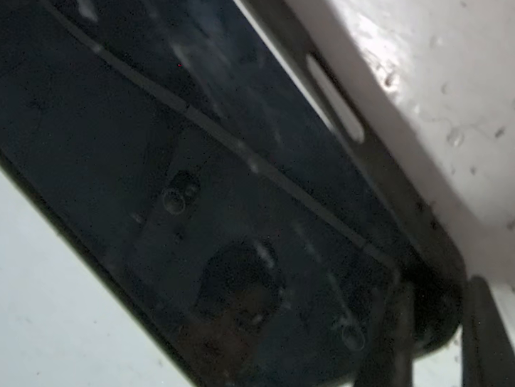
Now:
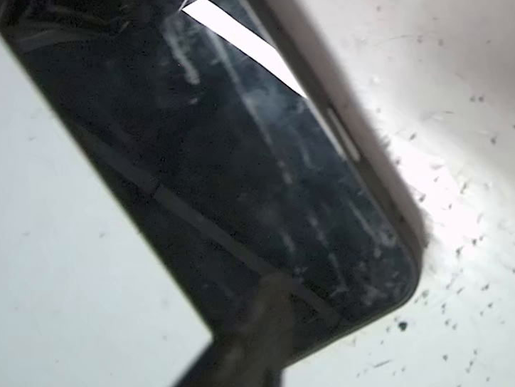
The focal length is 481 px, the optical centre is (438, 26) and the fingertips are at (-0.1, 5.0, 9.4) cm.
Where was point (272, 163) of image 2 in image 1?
[228, 143]
